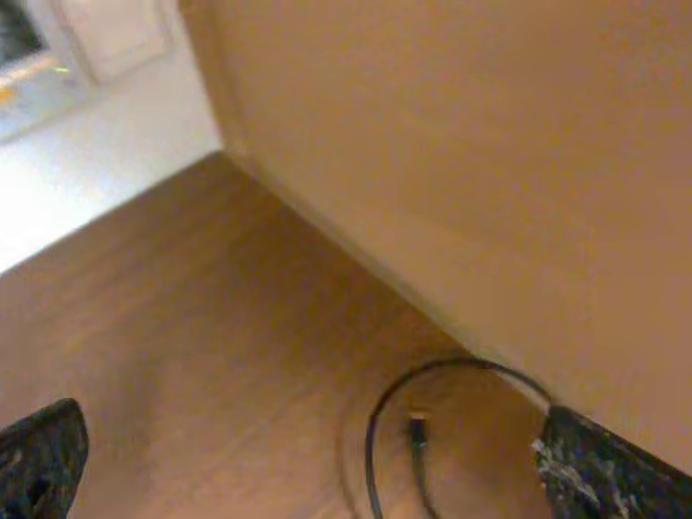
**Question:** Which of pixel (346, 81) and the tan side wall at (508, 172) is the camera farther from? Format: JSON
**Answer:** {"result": "pixel (346, 81)"}

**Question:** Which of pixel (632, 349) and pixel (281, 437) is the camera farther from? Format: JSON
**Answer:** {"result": "pixel (281, 437)"}

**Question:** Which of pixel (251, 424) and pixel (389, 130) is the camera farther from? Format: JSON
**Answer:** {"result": "pixel (251, 424)"}

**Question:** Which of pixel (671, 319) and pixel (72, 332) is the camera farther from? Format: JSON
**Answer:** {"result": "pixel (72, 332)"}

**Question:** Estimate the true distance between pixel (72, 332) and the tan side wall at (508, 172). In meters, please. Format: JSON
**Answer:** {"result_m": 0.420}

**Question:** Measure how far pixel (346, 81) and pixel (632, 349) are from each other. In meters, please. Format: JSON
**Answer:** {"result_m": 0.250}

